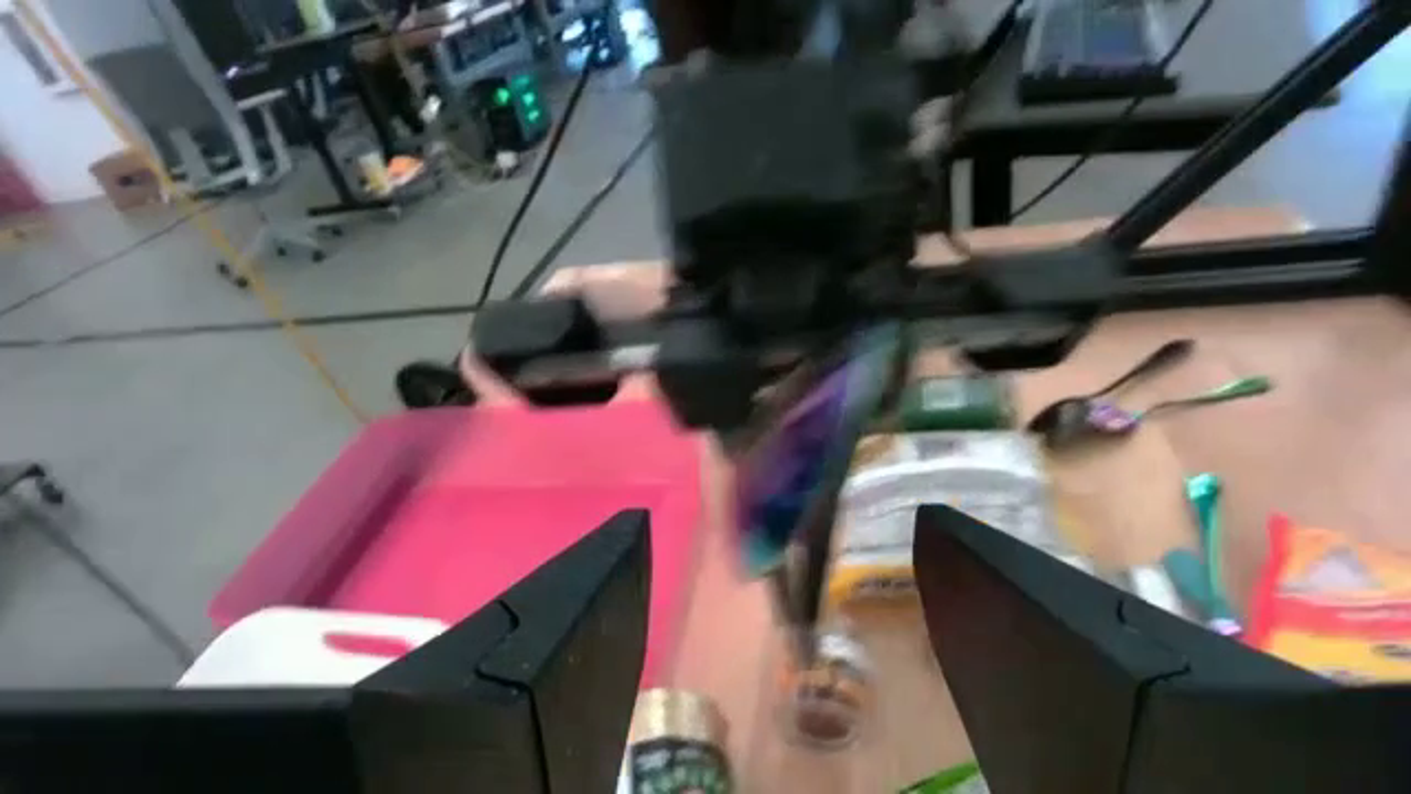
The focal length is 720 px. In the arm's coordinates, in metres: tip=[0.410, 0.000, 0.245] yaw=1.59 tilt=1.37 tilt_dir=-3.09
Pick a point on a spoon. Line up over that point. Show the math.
Spoon: pixel (1065, 415)
Where the gripper would land: below the picture
Error right in the picture ~ 0.187 m
Error up in the picture ~ 0.308 m
Picture right, in the arm's axes = (cos(yaw), sin(yaw)) = (cos(1.59), sin(1.59)) = (-0.019, 1.000)
Picture up, in the arm's axes = (-sin(yaw), cos(yaw)) = (-1.000, -0.019)
Move = error right * picture right + error up * picture up = 0.187 * (-0.019, 1.000) + 0.308 * (-1.000, -0.019) = (-0.312, 0.181) m
Target = tip + move = (0.410, 0.000) + (-0.312, 0.181) = (0.098, 0.181) m
Length of the move = sqrt((-0.312)**2 + 0.181**2) = 0.361 m
Lined up to begin with (within 0.02 m)? 0.361 >= 0.02, so no
